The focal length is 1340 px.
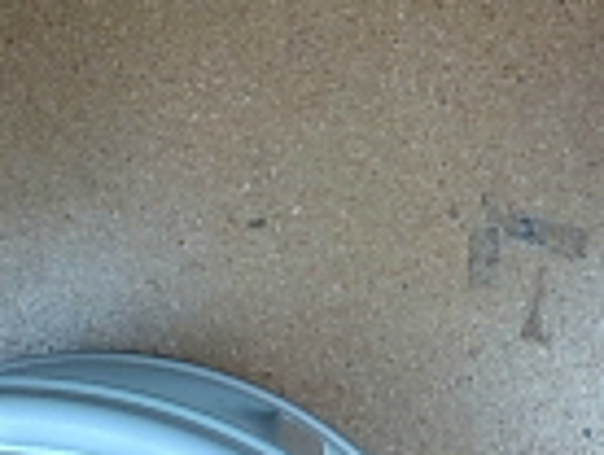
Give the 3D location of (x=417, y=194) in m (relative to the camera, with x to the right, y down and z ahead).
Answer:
(0.045, -0.013, 0.518)

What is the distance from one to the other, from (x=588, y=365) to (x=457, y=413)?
0.054 m

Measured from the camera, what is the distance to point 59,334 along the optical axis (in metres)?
0.518

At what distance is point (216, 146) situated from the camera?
0.520 metres

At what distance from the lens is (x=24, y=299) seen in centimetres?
51.9

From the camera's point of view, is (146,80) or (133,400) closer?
(133,400)

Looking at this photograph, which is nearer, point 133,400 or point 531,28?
point 133,400

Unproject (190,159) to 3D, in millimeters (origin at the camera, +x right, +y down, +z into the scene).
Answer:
(-43, -26, 520)

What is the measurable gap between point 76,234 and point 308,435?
0.122 metres

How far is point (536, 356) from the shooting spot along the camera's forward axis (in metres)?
0.514

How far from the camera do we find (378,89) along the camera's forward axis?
0.520 meters

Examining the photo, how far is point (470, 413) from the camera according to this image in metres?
0.514

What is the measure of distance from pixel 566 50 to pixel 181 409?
0.815 ft

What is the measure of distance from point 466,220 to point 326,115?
2.68 inches

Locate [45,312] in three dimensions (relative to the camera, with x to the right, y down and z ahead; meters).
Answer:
(-0.099, 0.033, 0.518)

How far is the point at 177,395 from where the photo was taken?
47.1cm

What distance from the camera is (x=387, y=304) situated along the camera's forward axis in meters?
0.516

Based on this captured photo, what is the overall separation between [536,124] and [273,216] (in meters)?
0.108

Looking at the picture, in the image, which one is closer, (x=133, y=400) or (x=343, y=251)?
(x=133, y=400)

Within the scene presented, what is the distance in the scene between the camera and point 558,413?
51.3 cm

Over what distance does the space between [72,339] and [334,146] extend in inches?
4.95
